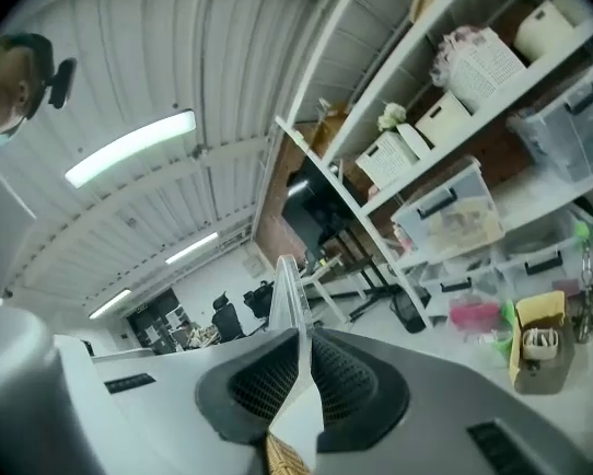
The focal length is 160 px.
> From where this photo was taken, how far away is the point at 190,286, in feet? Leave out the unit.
14.2
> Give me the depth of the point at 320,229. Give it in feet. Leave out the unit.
6.1
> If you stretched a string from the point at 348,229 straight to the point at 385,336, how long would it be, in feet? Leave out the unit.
3.6
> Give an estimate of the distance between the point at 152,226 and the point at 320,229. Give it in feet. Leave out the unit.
9.1
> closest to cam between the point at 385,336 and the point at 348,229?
point at 385,336
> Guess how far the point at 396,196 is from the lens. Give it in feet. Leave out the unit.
4.3
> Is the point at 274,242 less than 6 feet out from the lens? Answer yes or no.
No.
